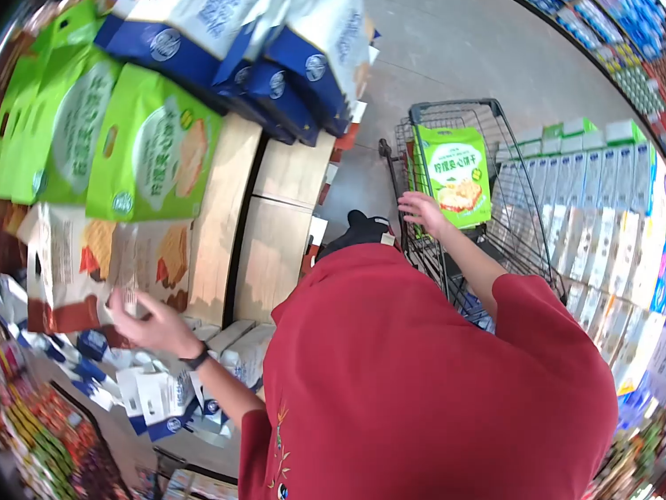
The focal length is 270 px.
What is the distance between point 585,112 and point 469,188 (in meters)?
1.990

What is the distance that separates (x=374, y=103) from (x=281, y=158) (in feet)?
3.441

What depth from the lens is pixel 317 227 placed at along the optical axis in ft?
2.795

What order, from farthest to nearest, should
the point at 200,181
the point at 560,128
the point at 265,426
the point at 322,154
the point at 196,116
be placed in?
1. the point at 560,128
2. the point at 322,154
3. the point at 200,181
4. the point at 196,116
5. the point at 265,426

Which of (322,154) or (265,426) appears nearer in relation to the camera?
(265,426)

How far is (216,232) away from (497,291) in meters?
0.667

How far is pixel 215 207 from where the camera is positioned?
687 mm

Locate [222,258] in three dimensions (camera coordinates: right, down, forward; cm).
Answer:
(-30.4, 2.2, 71.0)

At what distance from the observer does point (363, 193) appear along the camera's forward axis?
1589mm

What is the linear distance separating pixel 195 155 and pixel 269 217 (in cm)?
31.5

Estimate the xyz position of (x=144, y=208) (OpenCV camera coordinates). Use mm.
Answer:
(-380, -82, 447)

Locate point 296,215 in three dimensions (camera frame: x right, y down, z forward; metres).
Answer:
(-0.112, -0.106, 0.826)

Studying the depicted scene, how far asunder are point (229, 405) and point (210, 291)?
1.258 feet

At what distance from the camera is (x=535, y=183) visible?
1.081 m

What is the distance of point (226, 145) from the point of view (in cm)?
66.3

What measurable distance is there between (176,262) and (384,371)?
60.9 cm

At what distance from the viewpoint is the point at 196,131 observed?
53.7 centimetres

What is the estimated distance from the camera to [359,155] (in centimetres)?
157.5

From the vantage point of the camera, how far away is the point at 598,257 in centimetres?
58.6

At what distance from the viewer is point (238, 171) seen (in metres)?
0.673

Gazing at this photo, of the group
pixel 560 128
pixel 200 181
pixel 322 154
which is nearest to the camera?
pixel 200 181

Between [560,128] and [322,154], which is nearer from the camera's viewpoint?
[322,154]

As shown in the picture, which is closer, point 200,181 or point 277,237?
point 200,181
